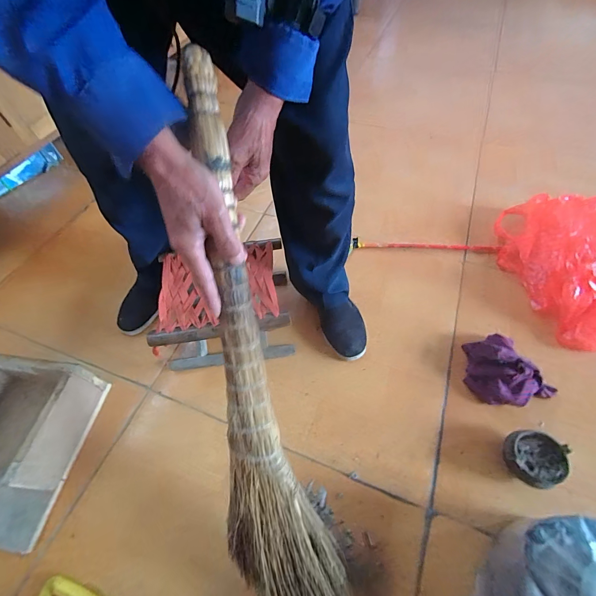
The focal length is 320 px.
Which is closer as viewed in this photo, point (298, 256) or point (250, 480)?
point (250, 480)

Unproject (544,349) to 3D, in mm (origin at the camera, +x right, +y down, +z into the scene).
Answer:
(566, 117, 725)

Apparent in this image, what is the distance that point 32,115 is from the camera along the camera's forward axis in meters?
0.930

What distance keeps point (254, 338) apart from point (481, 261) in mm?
757

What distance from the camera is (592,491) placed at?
0.594 meters

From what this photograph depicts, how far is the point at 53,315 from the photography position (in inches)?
33.84

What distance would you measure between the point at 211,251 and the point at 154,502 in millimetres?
536

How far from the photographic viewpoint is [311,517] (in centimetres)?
41.9

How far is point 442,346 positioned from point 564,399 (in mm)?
264

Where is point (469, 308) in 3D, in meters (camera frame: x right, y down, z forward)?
(0.429, 0.026, 0.792)

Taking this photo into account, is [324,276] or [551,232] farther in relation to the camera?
[551,232]

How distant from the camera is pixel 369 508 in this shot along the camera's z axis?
0.567 metres

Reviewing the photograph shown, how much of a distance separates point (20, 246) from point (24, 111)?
19.42 inches

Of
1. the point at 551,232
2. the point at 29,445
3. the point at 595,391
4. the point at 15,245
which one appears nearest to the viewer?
the point at 29,445

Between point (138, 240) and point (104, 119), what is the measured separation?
43.4 cm

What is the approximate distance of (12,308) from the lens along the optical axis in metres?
0.892

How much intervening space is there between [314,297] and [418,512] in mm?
443

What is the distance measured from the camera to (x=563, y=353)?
2.402 ft

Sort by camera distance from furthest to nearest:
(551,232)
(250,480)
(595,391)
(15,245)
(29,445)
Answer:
(15,245), (551,232), (595,391), (29,445), (250,480)

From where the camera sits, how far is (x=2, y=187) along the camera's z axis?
115.9 cm

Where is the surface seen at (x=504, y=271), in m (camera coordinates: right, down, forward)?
(0.545, -0.070, 0.837)

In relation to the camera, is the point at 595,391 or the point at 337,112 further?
the point at 595,391

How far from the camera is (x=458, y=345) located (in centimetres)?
73.3
